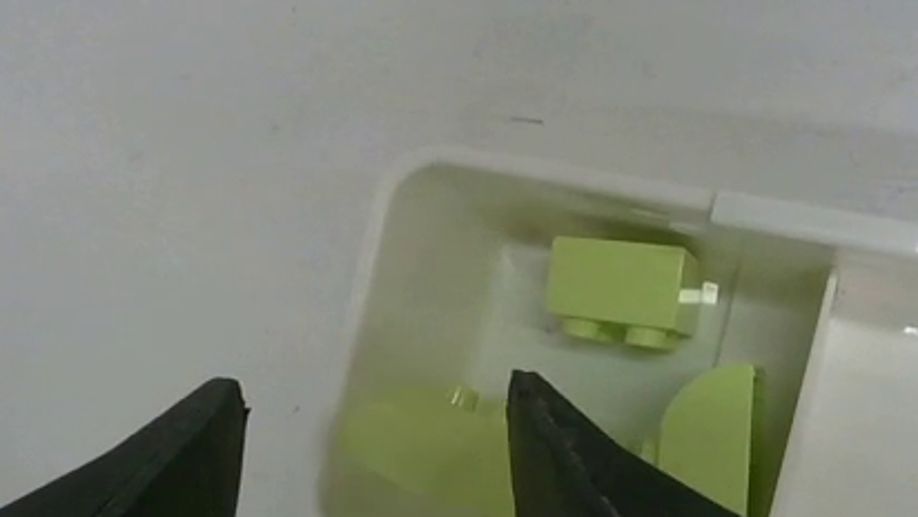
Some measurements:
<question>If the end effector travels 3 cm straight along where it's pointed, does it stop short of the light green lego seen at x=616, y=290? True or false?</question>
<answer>True.</answer>
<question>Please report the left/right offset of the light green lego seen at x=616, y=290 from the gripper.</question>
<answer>Right by 5.5 cm.</answer>
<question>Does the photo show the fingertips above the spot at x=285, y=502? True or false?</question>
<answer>True.</answer>
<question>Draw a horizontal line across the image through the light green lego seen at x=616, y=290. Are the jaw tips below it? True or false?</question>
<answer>True.</answer>
